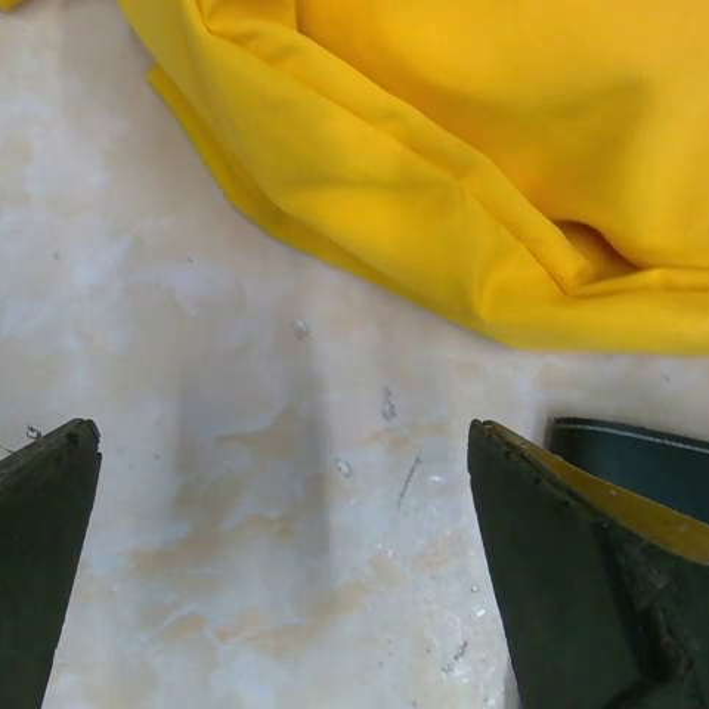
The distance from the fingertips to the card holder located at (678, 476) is 13.8 centimetres.
